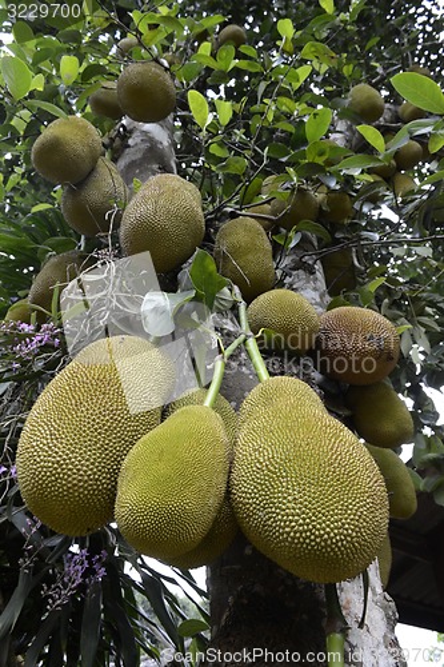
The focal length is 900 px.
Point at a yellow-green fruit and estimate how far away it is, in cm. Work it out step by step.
Location: (90, 431)
Endpoints: (42, 520), (139, 339)
Size in the image = sqrt((139 - 42)^2 + (520 - 339)^2) = 205 px
Actual size: about 36.0 cm
Distance = focal length * actual size / size in the image = 900 * 36.0 / 205 = 158.0 cm
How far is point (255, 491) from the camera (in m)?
1.449
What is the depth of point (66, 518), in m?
1.537
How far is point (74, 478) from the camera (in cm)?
150.8
